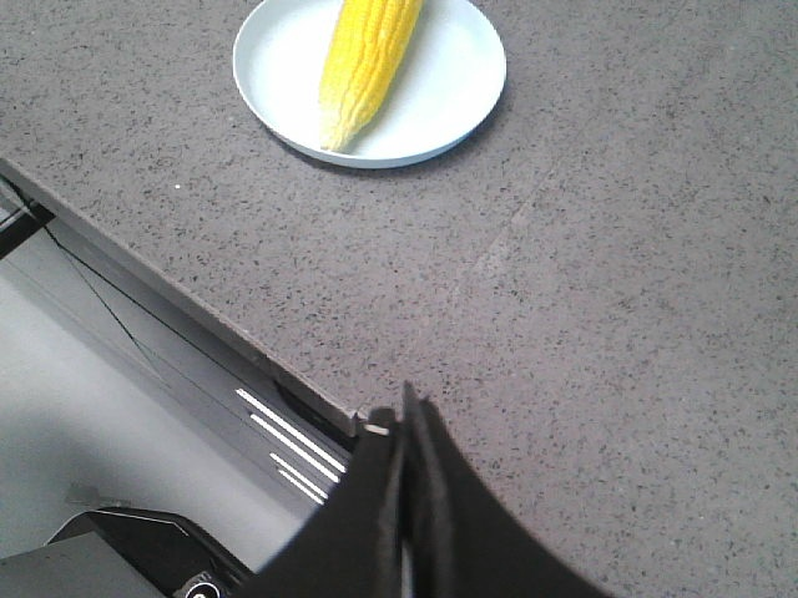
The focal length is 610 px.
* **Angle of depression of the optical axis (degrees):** 62 degrees
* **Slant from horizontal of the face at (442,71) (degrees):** 3 degrees
